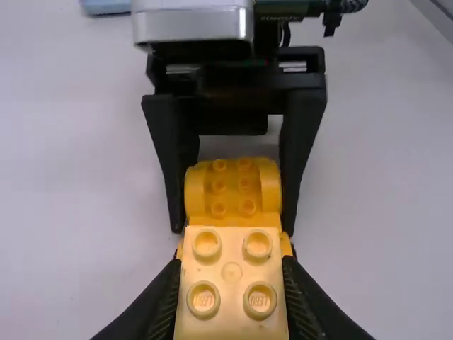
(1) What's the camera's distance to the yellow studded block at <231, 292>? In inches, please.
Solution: 3.2 inches.
